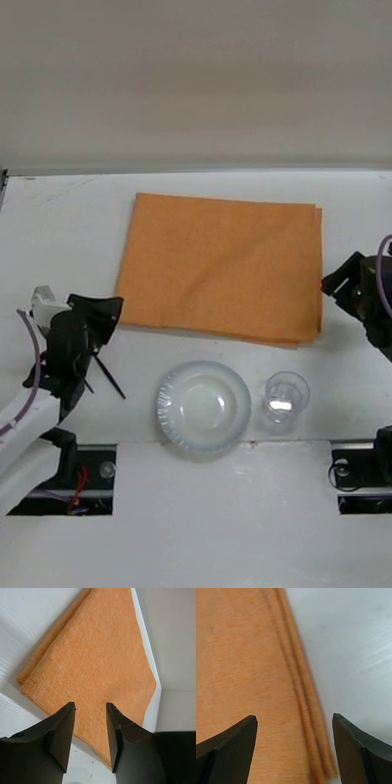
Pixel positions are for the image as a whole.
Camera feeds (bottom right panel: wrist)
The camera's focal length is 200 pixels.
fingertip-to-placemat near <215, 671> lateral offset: 125 mm left
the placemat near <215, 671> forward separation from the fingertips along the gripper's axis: 138 mm
